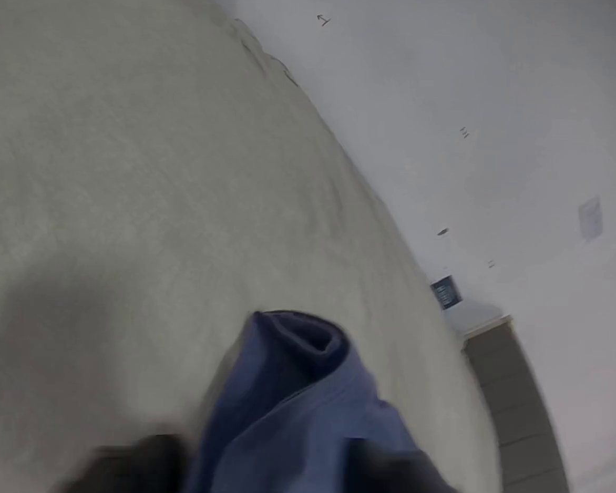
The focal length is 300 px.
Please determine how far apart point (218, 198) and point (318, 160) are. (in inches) I'd say 13.8 in.
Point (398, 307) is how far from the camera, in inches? Point (398, 307) sits about 19.5 in away.
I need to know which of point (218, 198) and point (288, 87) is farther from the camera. Point (288, 87).
